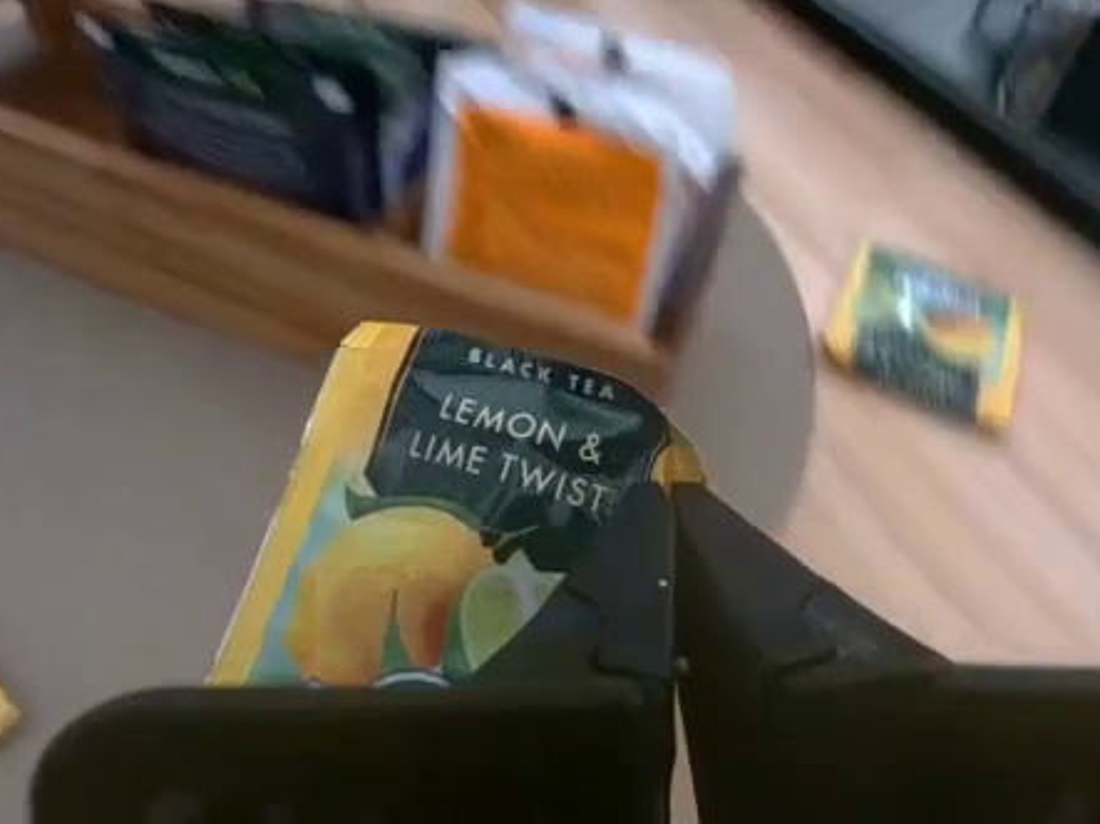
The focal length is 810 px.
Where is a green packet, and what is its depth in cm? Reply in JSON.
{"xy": [922, 328], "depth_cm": 28.7}
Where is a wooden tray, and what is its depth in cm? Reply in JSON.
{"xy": [16, 165], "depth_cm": 22.0}
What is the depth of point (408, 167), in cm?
21.3
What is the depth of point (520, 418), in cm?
11.2
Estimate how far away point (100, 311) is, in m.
0.238
